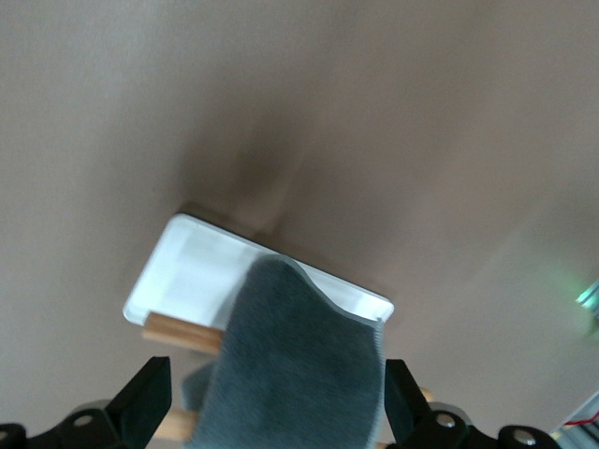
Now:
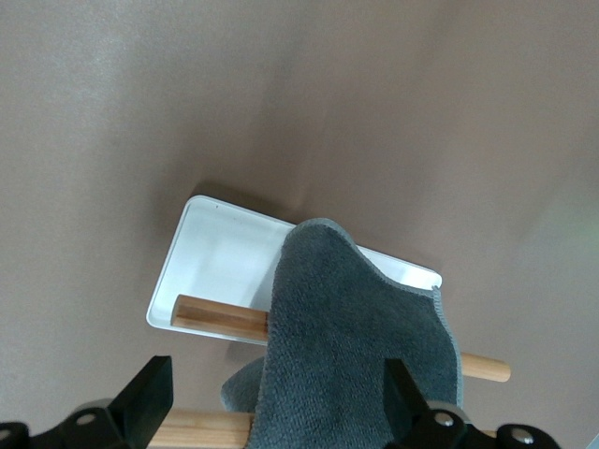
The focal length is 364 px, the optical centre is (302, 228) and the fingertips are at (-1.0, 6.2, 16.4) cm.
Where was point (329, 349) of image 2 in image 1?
[269, 368]
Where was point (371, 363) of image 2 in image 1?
[304, 383]
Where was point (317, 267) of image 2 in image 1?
[270, 298]
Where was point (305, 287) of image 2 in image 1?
[256, 315]
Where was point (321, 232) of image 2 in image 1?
[279, 268]
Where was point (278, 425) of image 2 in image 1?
[218, 428]
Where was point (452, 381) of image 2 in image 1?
[373, 402]
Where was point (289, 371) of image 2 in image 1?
[232, 384]
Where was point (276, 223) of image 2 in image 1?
[248, 245]
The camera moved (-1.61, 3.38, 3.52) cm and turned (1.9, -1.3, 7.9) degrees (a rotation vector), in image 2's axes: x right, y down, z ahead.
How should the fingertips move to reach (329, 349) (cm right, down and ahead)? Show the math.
Same point in image 1: (269, 368)
Lens distortion: small
Corrected for the turn = (269, 368) rotated by (-1.9, 1.3, -7.9) degrees = (298, 385)
Disparity in y = 385 - 349 = 36 px
Pixels from centre = 385 - 228 = 157 px
Depth = (focal length × move down - pixels from centre × move ahead) / disparity = (364 × 3.38 - 157 × 3.52) / 36 = (1230.32 - 552.64) / 36 = 677.68 / 36 = 18.8 cm
Right of the camera = (x - centre x) × depth / focal length = (329 - 302) × 18.8 / 364 = 1.4 cm
Down from the camera = (y - centre y) × depth / focal length = (349 - 228) × 18.8 / 364 = 6.2 cm
Offset = (right, down, depth) - fingertips = (1.4, 6.2, 18.8) - (-1.0, 6.2, 16.4) = (2.4, 0.0, 2.4) cm
Would the fingertips close on that exact spot? no
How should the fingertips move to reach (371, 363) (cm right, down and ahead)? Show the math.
Same point in image 1: (304, 383)
Lens distortion: small
Corrected for the turn = (304, 383) rotated by (-1.9, 1.3, -7.9) degrees = (335, 395)
Disparity in x = 335 - 371 = -36 px
Pixels from centre = 335 - 302 = 33 px
Depth = (focal length × move right - pixels from centre × move ahead) / disparity = (364 × (-1.61) - 33 × 3.52) / (-36) = (-586.04 - 116.16) / (-36) = -702.2 / (-36) = 19.5 cm
Right of the camera = (x - centre x) × depth / focal length = (371 - 302) × 19.5 / 364 = 3.7 cm
Down from the camera = (y - centre y) × depth / focal length = (363 - 228) × 19.5 / 364 = 7.2 cm
Offset = (right, down, depth) - fingertips = (3.7, 7.2, 19.5) - (-1.0, 6.2, 16.4) = (4.7, 1.0, 3.1) cm
Would the fingertips close on that exact spot? no
